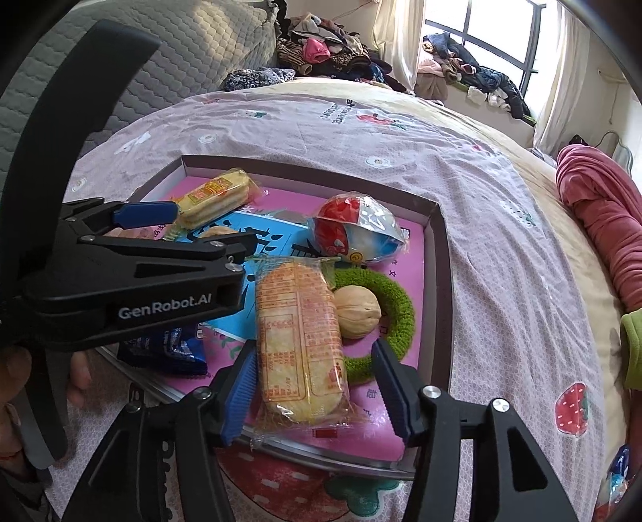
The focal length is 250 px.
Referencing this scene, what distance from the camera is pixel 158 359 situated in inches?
4.69

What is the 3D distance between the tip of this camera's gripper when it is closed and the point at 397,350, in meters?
0.044

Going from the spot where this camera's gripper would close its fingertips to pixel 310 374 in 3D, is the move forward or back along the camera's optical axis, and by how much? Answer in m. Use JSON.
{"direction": "back", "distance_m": 0.029}

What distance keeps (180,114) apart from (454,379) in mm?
712

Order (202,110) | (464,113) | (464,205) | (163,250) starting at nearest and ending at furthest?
1. (163,250)
2. (464,205)
3. (202,110)
4. (464,113)

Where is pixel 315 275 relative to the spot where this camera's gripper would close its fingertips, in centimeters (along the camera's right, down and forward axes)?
(-0.3, -3.9, 0.1)

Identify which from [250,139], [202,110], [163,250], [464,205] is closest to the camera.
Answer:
[163,250]

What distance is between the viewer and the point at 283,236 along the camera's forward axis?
0.682 feet

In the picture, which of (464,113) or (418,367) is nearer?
(418,367)

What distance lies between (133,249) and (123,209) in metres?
0.070

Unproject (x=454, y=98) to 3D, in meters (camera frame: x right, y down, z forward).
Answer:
(1.319, -1.777, 1.627)

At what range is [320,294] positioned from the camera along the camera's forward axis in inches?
4.80

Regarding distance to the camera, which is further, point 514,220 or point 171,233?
point 514,220

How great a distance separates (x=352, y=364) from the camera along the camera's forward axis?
12.9 cm

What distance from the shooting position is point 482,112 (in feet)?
5.272

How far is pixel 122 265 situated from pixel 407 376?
0.110 m

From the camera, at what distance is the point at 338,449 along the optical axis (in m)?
0.113

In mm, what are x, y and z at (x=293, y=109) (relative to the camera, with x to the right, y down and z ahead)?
(-55, -375, 443)

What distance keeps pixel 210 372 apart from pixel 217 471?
97 millimetres

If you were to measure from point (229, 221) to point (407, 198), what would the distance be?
17.2 cm

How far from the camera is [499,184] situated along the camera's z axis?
0.329 meters

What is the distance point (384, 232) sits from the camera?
160 mm

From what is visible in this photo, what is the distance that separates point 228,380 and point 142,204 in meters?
0.139

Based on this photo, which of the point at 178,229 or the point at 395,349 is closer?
the point at 395,349

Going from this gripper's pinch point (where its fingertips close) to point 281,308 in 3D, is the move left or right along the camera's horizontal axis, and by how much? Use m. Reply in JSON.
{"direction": "left", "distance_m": 0.019}

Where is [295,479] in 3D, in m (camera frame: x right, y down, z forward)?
(-0.013, 0.109, 0.102)

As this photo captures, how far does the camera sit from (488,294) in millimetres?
179
